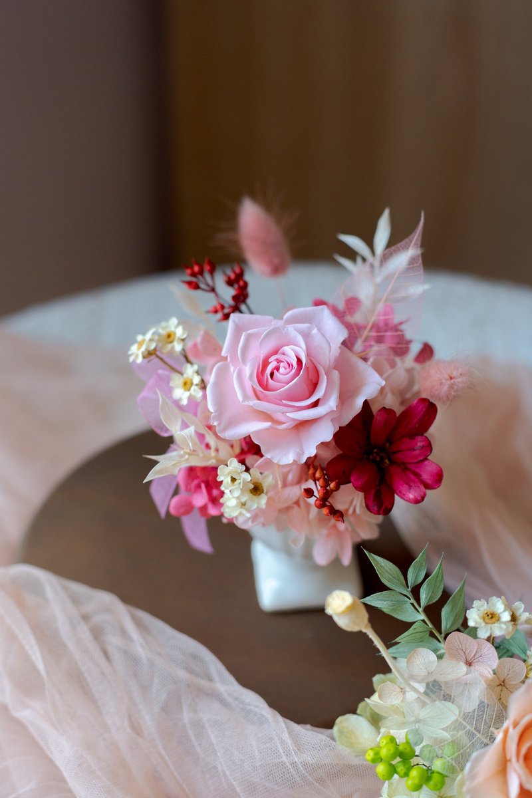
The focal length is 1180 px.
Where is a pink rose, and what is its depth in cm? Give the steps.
Position in the image: (288, 382)
Edges: (208, 404), (366, 363)
Apparent span = sqrt((366 - 208)^2 + (404 - 363)^2) = 163 px
Actual span: about 6.2 cm
Depth = focal length * actual span / apparent span = 1180 * 6.2 / 163 = 44.9 cm
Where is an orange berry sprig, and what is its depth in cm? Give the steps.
Position in the image: (323, 492)
Edges: (310, 463), (335, 520)
Apparent span = sqrt((335 - 310)^2 + (520 - 463)^2) = 62 px
Actual span: about 2.4 cm
Depth = focal length * actual span / apparent span = 1180 * 2.4 / 62 = 45.7 cm
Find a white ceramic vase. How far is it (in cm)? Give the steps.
Position in the image: (296, 573)
Edges: (251, 558), (361, 594)
Apparent span = sqrt((361 - 251)^2 + (594 - 558)^2) = 116 px
Actual span: about 5.6 cm
Depth = focal length * actual span / apparent span = 1180 * 5.6 / 116 = 57.0 cm
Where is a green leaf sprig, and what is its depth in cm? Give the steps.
Position in the image: (415, 606)
Edges: (364, 549), (443, 653)
Apparent span = sqrt((443 - 364)^2 + (653 - 549)^2) = 131 px
Actual span: about 4.8 cm
Depth = focal length * actual span / apparent span = 1180 * 4.8 / 131 = 43.2 cm
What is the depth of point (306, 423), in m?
0.450
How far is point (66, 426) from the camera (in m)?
0.792
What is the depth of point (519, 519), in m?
0.620
